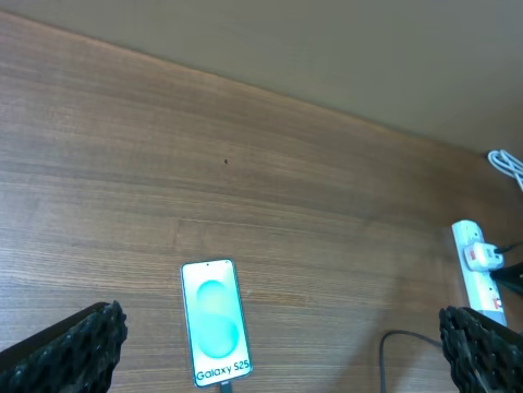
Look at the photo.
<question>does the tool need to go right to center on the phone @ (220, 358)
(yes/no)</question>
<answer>No.</answer>
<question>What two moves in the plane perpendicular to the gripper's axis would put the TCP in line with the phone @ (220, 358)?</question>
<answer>3.2 in left, then 11.2 in down.</answer>
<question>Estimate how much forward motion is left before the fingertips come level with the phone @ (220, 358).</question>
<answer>8.7 in.</answer>
